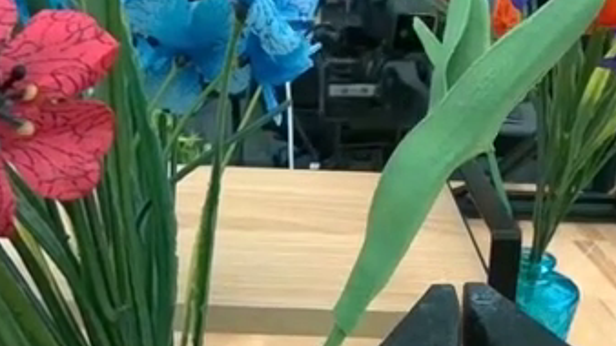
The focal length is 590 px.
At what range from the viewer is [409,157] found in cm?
14.8

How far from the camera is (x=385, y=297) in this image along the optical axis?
222 millimetres

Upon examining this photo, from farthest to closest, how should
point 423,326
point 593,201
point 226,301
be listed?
point 593,201 > point 226,301 > point 423,326

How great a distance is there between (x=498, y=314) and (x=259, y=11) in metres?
0.087

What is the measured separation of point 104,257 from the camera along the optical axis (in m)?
0.122

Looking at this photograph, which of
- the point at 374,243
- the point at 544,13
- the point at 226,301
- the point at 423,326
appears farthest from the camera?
the point at 226,301

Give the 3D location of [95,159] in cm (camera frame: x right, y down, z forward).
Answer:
(-3.3, -0.2, 9.8)

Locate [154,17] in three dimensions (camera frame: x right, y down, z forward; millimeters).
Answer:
(-39, -41, 164)

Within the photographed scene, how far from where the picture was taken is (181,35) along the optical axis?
0.539 ft

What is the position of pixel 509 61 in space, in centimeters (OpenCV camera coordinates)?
(4.6, -2.6, 13.2)

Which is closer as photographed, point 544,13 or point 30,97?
point 30,97

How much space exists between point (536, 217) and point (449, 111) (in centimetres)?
26.6

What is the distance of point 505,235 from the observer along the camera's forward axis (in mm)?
199

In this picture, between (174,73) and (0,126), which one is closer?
(0,126)

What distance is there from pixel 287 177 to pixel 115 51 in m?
0.289

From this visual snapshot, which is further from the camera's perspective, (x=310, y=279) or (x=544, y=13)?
(x=310, y=279)

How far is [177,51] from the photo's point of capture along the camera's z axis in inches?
6.53

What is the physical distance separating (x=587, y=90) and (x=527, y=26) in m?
0.219

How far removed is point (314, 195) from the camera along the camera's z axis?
0.346 meters

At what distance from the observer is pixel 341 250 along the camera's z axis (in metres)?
0.268

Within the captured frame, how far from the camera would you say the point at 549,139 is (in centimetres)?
34.4

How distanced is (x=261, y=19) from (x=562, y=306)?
1.030 ft

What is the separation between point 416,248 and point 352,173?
129mm
